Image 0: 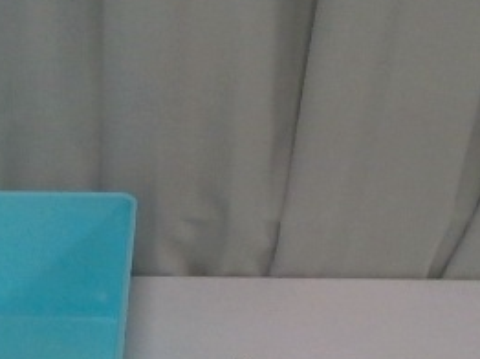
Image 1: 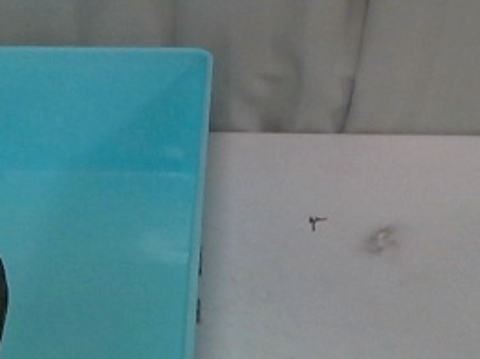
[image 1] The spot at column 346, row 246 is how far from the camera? Around 0.496 m.
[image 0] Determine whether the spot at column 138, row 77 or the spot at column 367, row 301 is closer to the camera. The spot at column 138, row 77 is nearer.
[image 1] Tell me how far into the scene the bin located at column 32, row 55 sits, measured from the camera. It's roughly 0.489 m from the lens.
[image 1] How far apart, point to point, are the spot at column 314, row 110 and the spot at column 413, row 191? I get 0.099 m.
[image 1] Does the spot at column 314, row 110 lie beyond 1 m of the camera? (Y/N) N
